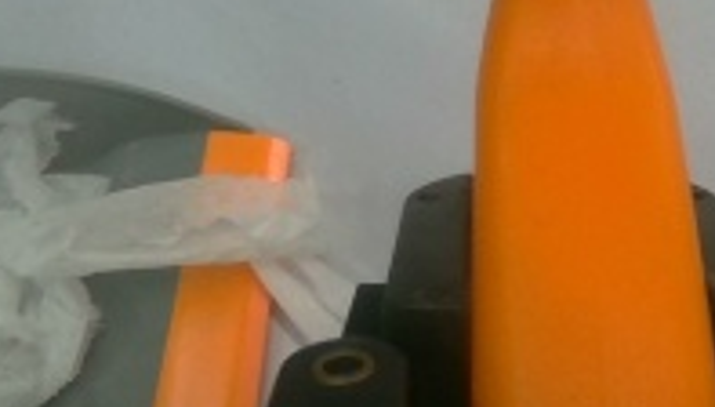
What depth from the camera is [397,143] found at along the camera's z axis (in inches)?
6.84

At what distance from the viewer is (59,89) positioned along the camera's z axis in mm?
202

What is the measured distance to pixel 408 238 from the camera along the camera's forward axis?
0.301ft

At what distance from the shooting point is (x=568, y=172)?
0.08 metres

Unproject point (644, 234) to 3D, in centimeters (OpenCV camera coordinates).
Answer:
(2.9, 0.3, 7.6)

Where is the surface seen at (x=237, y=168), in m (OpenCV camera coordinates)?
(-0.024, -0.007, 0.174)

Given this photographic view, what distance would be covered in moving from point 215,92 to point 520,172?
12.3 centimetres

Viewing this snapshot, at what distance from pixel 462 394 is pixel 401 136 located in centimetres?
10.2

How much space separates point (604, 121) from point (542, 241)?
1.6 cm

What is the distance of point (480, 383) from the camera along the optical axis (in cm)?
7.4

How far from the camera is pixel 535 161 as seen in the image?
8.2 cm

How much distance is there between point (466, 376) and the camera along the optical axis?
0.255ft

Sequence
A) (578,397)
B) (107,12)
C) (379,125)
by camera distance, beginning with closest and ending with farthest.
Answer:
(578,397) < (379,125) < (107,12)

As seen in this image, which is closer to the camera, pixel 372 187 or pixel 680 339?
pixel 680 339

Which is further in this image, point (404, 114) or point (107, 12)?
point (107, 12)

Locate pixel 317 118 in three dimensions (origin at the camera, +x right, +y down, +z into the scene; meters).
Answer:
(-0.008, -0.019, 0.182)

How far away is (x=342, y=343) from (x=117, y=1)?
16.3cm

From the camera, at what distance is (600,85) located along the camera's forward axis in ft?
0.28

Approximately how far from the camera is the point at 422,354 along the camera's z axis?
7.8cm

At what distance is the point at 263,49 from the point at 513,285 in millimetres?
133

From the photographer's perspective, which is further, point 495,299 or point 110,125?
point 110,125

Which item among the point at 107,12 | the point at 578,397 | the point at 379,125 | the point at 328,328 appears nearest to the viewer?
the point at 578,397
